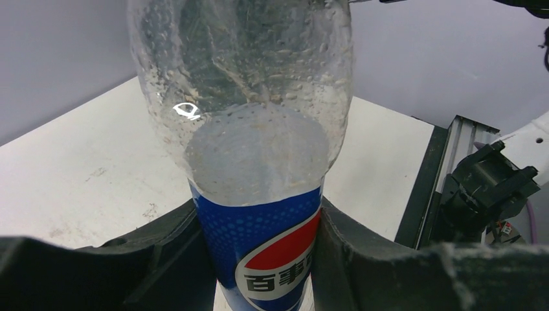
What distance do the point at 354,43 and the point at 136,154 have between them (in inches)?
21.90

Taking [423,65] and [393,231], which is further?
[423,65]

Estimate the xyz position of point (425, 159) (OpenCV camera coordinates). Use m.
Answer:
(0.309, 0.000, 0.567)

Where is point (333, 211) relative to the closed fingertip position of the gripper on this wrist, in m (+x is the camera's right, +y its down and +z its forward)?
(0.027, 0.003, -0.046)

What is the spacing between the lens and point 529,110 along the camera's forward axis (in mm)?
574

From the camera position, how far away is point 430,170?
54.7 cm

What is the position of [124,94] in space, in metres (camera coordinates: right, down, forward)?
(-0.354, -0.154, 0.664)

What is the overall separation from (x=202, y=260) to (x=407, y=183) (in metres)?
0.503

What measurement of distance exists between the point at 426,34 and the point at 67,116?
79.0 centimetres

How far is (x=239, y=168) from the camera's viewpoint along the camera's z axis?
77 millimetres

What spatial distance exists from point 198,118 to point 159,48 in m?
0.018

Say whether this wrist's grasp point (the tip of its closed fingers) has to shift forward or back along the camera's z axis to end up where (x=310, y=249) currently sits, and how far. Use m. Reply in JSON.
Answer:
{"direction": "back", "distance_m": 0.044}

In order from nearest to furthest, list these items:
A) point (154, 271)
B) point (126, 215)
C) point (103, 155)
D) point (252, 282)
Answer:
point (154, 271) → point (252, 282) → point (126, 215) → point (103, 155)

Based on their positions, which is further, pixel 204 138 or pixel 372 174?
pixel 372 174

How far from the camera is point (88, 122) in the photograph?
1.929 ft

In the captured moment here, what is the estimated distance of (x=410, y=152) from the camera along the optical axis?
577 mm

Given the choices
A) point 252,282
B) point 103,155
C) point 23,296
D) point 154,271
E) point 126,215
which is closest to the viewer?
point 23,296

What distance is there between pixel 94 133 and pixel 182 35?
61.1 cm

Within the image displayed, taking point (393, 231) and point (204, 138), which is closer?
point (204, 138)

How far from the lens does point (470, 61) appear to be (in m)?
0.577

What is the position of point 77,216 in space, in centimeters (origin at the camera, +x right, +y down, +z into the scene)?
(-31.0, 9.0, 44.0)

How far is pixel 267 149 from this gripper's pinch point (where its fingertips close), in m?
0.077

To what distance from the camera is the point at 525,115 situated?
58.3 centimetres

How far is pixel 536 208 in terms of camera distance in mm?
492

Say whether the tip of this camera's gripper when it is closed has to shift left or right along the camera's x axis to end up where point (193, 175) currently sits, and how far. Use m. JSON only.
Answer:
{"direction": "left", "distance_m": 0.017}

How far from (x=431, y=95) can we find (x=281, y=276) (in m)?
0.698

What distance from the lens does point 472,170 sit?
375 mm
